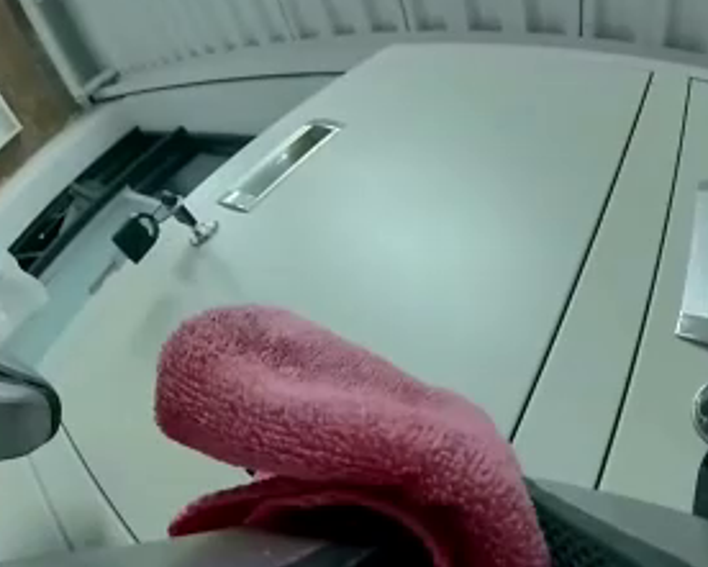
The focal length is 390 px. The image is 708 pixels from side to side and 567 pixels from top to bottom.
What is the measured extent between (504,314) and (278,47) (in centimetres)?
230.3

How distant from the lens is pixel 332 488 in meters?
0.075

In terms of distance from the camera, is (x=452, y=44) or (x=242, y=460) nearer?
(x=242, y=460)

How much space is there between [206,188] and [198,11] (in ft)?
8.783

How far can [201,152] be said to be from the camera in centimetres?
285.3

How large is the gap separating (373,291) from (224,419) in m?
0.109

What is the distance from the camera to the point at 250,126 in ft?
7.554

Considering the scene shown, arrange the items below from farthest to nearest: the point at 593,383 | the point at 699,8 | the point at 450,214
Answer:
the point at 699,8, the point at 450,214, the point at 593,383

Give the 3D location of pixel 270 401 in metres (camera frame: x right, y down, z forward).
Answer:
(-0.017, 0.023, 0.078)

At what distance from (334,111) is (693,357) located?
31.6cm

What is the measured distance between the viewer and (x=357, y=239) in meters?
0.207

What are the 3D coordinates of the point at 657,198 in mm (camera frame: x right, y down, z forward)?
(147, -45, 151)

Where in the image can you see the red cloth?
[406, 488]

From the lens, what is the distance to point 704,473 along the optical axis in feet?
0.252

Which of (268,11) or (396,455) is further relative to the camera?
(268,11)

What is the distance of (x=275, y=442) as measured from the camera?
75 millimetres

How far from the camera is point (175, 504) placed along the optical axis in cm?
15.0

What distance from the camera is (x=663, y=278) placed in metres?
0.125
